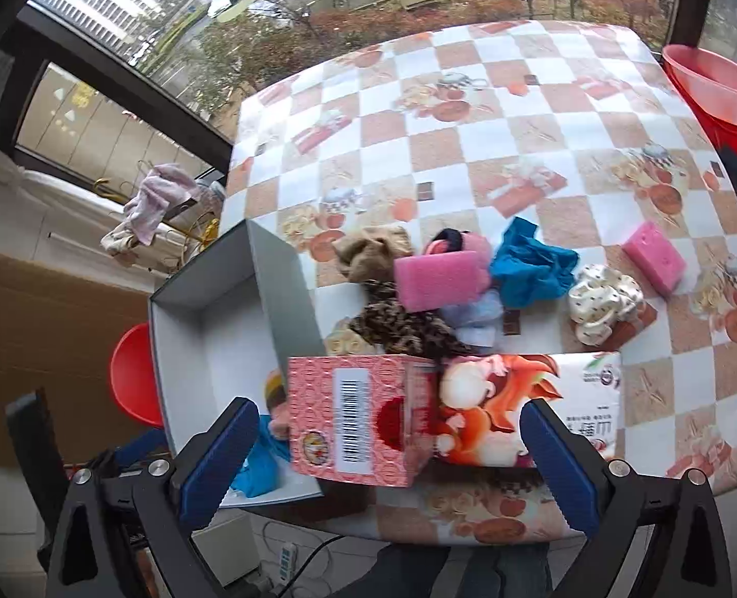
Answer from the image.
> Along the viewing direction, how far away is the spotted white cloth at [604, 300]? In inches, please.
8.0 in.
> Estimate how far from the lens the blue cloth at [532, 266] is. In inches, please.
9.5 in.
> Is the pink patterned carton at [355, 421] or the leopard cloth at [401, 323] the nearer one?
The pink patterned carton.
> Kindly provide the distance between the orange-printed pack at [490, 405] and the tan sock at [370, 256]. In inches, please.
6.8 in.
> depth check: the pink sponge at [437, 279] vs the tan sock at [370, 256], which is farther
The tan sock.
